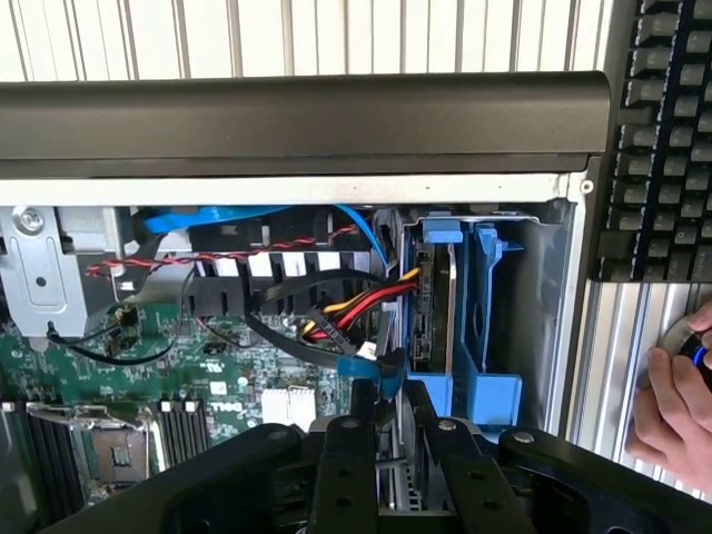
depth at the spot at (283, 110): 16.6 cm.
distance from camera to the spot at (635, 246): 32.0 cm.
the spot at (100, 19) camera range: 32.0 cm.
